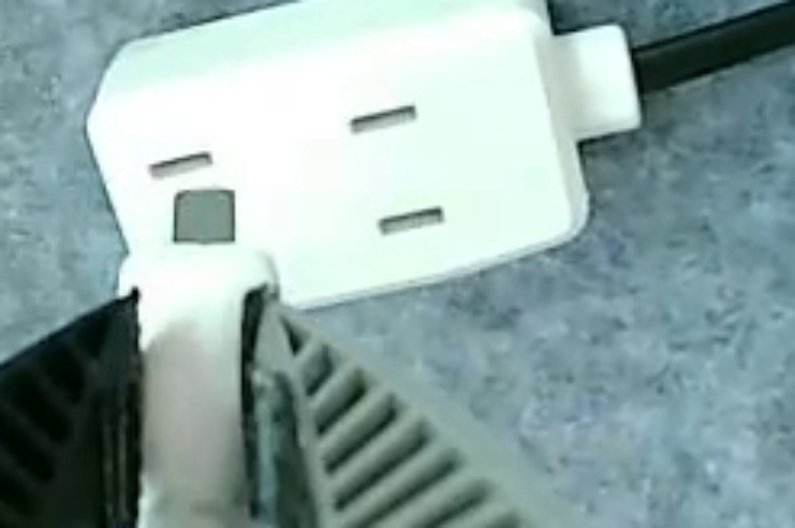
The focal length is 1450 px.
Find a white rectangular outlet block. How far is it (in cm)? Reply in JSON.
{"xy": [342, 130], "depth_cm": 15.0}
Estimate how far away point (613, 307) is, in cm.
17.5
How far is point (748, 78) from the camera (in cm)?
16.2
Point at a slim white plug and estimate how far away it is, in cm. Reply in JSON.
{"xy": [188, 523], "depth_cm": 13.0}
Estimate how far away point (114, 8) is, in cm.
17.2
